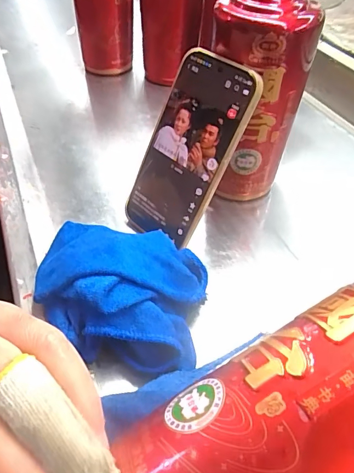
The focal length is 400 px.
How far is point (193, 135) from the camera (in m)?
0.332
